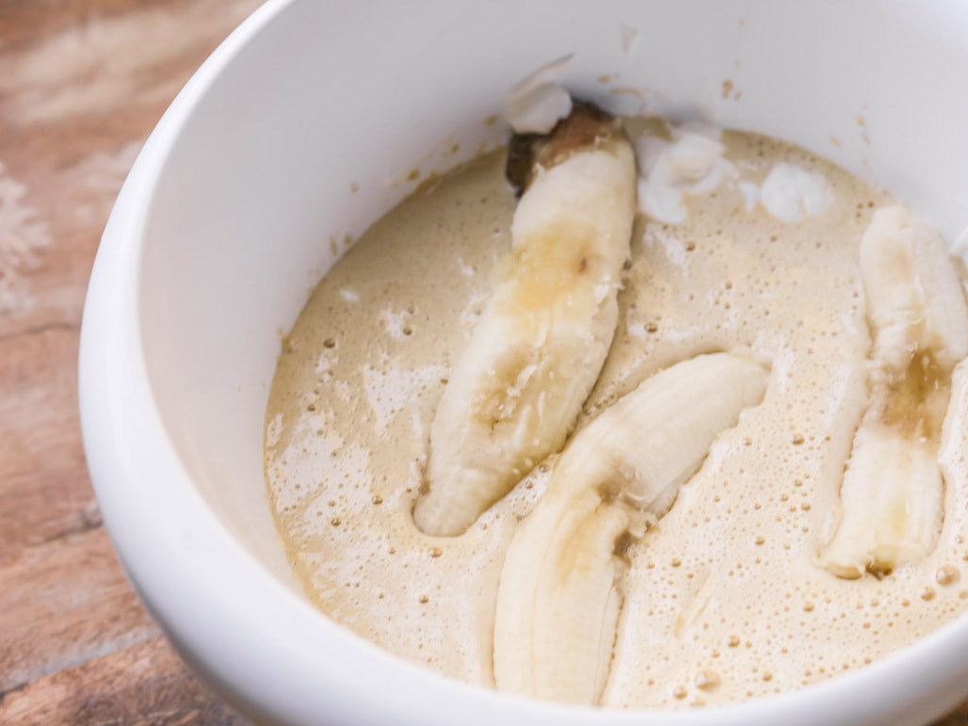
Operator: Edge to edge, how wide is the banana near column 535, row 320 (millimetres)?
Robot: ~36 mm
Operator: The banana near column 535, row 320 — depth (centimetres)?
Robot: ~48.3 cm
